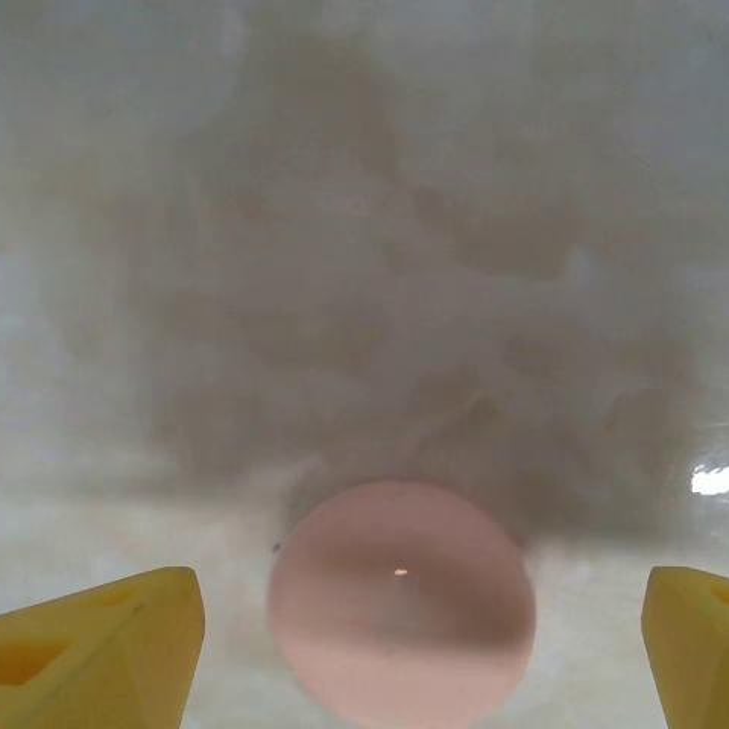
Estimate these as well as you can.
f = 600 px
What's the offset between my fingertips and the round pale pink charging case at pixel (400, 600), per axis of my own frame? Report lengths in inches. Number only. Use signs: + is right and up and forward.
(-0.2, -0.3, +0.3)
